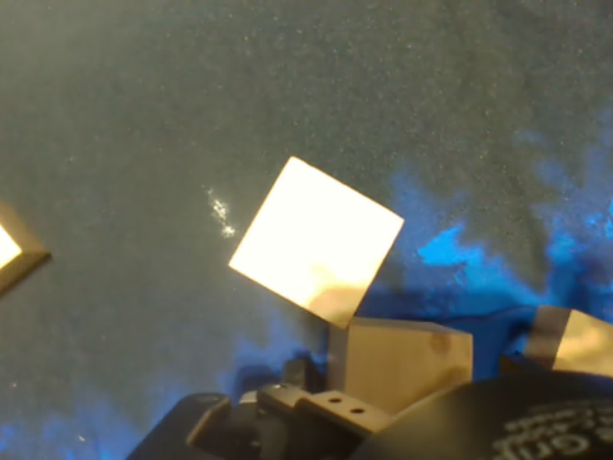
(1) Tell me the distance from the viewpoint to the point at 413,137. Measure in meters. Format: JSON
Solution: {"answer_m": 0.273}
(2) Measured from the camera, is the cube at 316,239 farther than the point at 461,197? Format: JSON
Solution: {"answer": false}
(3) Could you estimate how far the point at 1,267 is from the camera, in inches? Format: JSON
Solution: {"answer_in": 9.0}
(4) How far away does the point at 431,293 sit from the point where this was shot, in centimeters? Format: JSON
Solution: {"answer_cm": 26.9}
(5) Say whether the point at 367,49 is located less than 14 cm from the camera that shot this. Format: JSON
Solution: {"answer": false}
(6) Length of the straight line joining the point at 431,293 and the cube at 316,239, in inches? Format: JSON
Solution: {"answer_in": 3.1}
